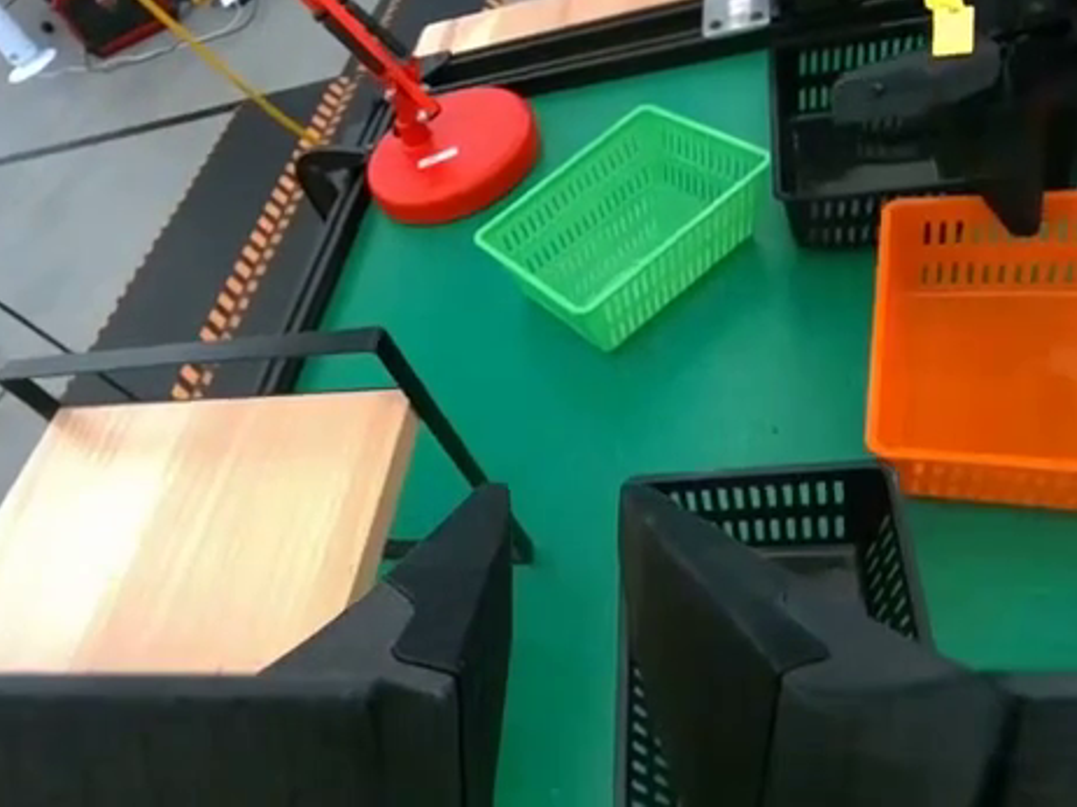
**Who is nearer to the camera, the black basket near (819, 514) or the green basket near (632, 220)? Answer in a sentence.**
Between the black basket near (819, 514) and the green basket near (632, 220), the one that comes first in depth is the black basket.

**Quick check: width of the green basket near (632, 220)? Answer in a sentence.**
The green basket near (632, 220) is approximately 162 millimeters in width.

